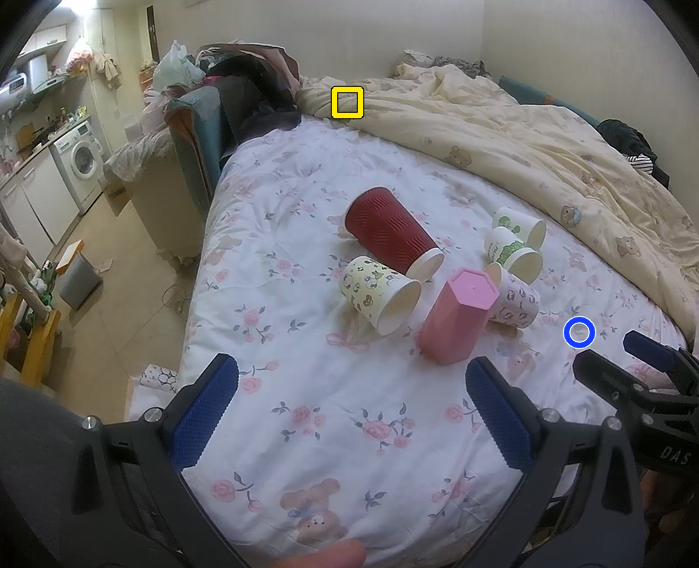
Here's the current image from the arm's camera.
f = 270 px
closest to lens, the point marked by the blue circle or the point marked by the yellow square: the point marked by the blue circle
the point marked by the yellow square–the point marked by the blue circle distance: 858 mm
